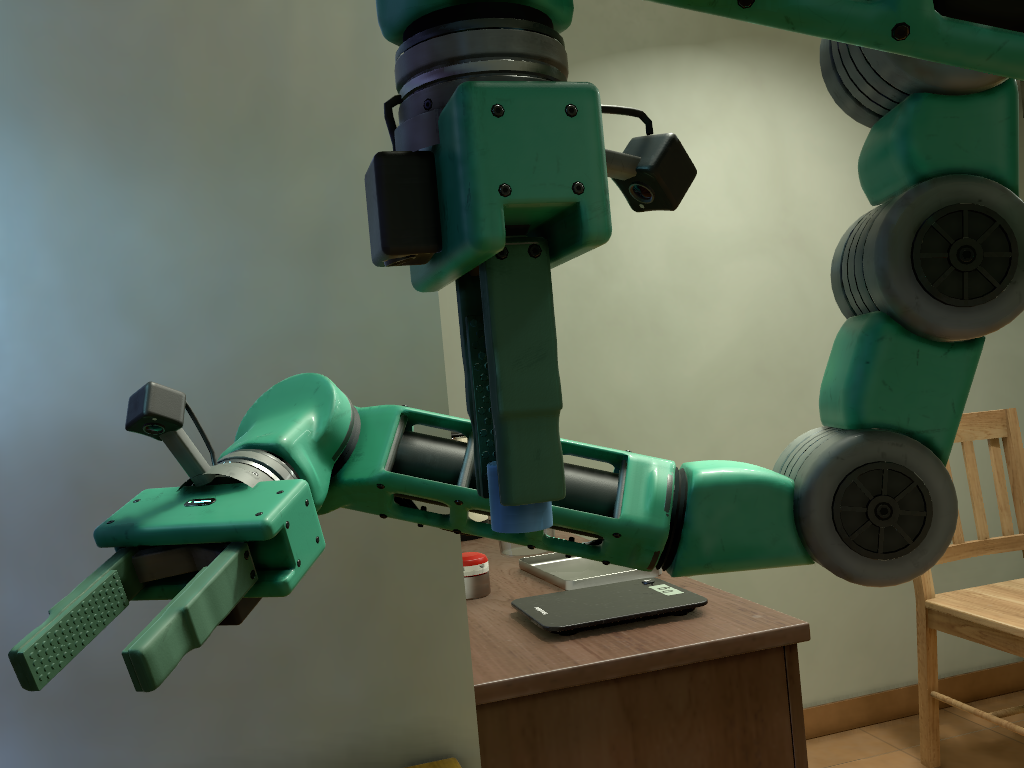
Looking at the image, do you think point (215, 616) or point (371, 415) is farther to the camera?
point (371, 415)

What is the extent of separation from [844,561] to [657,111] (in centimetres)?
219.5

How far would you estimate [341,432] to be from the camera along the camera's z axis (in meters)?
0.60

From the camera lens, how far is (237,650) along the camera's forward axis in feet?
2.66

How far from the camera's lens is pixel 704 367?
2586mm

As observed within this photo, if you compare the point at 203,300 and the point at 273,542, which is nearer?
the point at 273,542

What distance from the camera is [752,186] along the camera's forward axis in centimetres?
264.6

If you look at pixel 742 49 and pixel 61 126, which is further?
pixel 742 49

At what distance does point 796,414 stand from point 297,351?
211.1 centimetres

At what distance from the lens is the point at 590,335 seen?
2.49m

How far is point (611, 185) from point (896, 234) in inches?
79.24

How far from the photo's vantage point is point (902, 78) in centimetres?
57.1

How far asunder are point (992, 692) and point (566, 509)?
9.265ft

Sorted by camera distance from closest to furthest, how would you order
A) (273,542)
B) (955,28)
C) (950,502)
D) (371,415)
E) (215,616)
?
(955,28)
(215,616)
(273,542)
(950,502)
(371,415)

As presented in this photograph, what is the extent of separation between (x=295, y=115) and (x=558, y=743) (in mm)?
699

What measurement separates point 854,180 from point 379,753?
7.976 ft

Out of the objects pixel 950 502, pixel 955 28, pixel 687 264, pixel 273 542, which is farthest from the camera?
pixel 687 264

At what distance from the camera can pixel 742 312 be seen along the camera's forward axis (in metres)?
2.62

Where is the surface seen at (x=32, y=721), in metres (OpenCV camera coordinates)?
(-0.405, 0.285, 0.762)

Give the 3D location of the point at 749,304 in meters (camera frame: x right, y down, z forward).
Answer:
(0.692, -0.232, 2.633)

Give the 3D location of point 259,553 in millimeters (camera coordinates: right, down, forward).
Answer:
(-138, 93, 495)

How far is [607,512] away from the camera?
599 mm

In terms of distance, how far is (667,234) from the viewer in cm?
256.4
